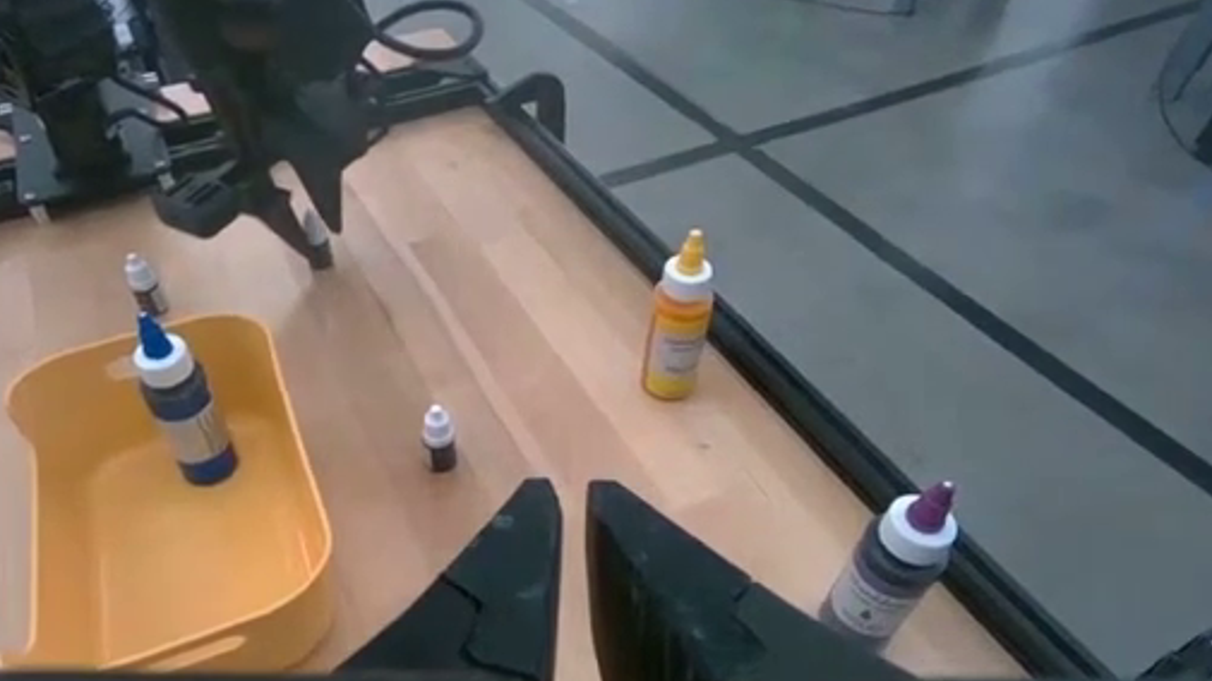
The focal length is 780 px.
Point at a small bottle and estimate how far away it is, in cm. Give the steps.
Position in the image: (898, 564)
Edge pixels: (865, 535), (928, 586)
Apparent span = √((928 − 865)² + (586 − 535)²) = 81 px
Physical span ≈ 3.3 cm
Distance from the camera = focal length × physical span / apparent span = 780 × 3.3 / 81 = 31.8 cm
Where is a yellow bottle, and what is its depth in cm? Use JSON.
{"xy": [685, 291], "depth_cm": 44.9}
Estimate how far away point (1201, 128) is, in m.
2.159
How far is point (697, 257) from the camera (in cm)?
44.1
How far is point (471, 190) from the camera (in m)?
0.687
